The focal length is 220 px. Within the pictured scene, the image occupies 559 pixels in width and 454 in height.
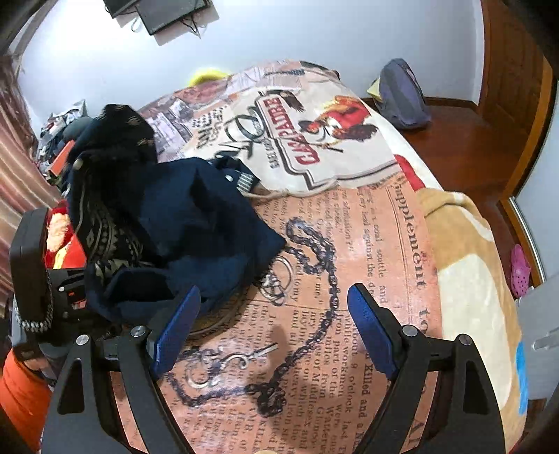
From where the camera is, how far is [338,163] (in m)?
0.312

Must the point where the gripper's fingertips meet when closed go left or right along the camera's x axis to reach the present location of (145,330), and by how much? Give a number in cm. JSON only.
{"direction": "left", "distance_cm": 5.1}

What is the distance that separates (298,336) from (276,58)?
141.8 centimetres

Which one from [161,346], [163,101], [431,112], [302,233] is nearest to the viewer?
[161,346]

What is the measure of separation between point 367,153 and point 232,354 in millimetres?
344

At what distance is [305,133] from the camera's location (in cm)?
39.7

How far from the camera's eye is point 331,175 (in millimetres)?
293

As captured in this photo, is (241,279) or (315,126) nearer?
(241,279)

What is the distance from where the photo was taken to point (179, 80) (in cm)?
106.6

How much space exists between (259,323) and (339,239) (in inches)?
4.84

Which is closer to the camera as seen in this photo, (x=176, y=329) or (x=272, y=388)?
(x=176, y=329)

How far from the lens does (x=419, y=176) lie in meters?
0.290

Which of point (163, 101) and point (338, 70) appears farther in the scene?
point (338, 70)

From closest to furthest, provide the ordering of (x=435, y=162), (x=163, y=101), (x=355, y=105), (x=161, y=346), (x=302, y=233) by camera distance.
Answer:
(x=161, y=346) < (x=302, y=233) < (x=355, y=105) < (x=163, y=101) < (x=435, y=162)

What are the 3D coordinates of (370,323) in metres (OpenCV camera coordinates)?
(0.042, 0.040, 0.080)

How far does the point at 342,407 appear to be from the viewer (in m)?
0.129

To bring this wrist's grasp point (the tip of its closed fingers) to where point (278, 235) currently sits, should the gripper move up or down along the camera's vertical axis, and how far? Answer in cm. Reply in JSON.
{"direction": "up", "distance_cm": 3.2}

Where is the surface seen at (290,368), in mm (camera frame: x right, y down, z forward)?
(15, 121, 162)

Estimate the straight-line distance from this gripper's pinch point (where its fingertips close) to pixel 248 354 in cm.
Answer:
9.2

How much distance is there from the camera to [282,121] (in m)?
0.418

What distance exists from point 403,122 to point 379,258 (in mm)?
1195

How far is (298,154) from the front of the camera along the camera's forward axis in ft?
1.062

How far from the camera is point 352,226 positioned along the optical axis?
0.771 feet

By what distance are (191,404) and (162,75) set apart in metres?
1.613

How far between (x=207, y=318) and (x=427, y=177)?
396 mm

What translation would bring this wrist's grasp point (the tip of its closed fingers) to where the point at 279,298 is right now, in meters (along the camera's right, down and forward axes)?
(0.006, 0.030, 0.080)

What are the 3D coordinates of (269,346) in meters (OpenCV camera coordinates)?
(-0.003, 0.106, 0.179)
